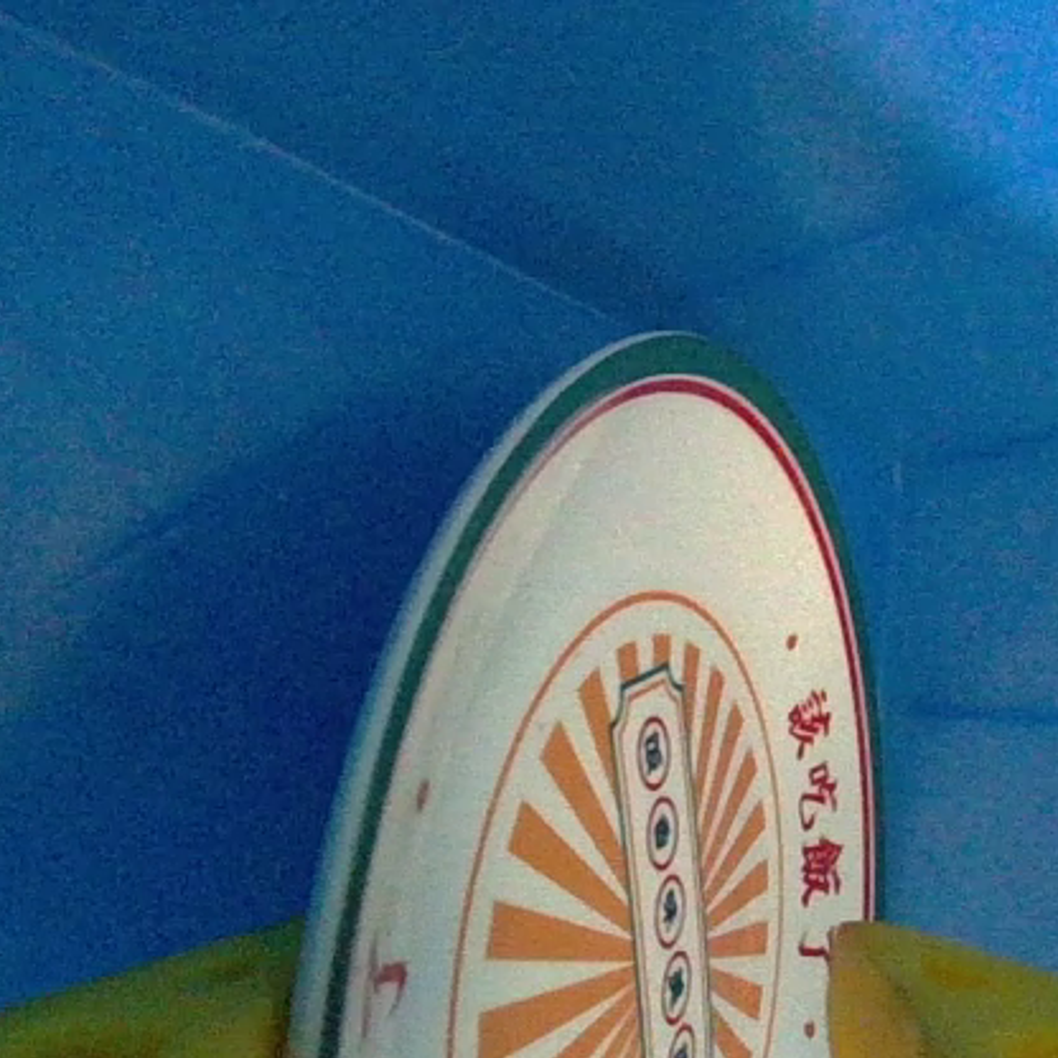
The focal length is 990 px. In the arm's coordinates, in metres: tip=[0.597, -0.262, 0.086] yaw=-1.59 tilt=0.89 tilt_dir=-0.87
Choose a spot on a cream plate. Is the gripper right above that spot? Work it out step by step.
Cream plate: pixel (601, 850)
Where the gripper would land: (492, 940)
Gap right in the picture ≈ 0.021 m
Gap up in the picture ≈ 0.006 m
Picture right, in the arm's axes = (cos(yaw), sin(yaw)) = (cos(-1.59), sin(-1.59)) = (-0.019, -1.000)
Picture up, in the arm's axes = (-sin(yaw), cos(yaw)) = (1.000, -0.019)
Move = gap right × picture right + gap up × picture up = 0.021 × (-0.019, -1.000) + 0.006 × (1.000, -0.019) = (0.006, -0.021) m
Goal = tip + move = (0.597, -0.262) + (0.006, -0.021) = (0.603, -0.283) m
Distance to move = √(0.006² + (-0.021)²) = 0.022 m
Lined up (within 0.02 m)? 0.022 ≥ 0.02, so no
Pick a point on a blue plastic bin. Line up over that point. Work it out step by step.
Blue plastic bin: pixel (158, 303)
Where the gripper would land: (492, 940)
Gap right in the picture ≈ -0.021 m
Gap up in the picture ≈ 0.076 m
Picture right, in the arm's axes = (cos(yaw), sin(yaw)) = (cos(-1.59), sin(-1.59)) = (-0.019, -1.000)
Picture up, in the arm's axes = (-sin(yaw), cos(yaw)) = (1.000, -0.019)
Move = gap right × picture right + gap up × picture up = -0.021 × (-0.019, -1.000) + 0.076 × (1.000, -0.019) = (0.076, 0.020) m
Goal = tip + move = (0.597, -0.262) + (0.076, 0.020) = (0.673, -0.242) m
Distance to move = √(0.076² + 0.020²) = 0.079 m
Lined up to begin with (within 0.02 m)? 0.079 ≥ 0.02, so no
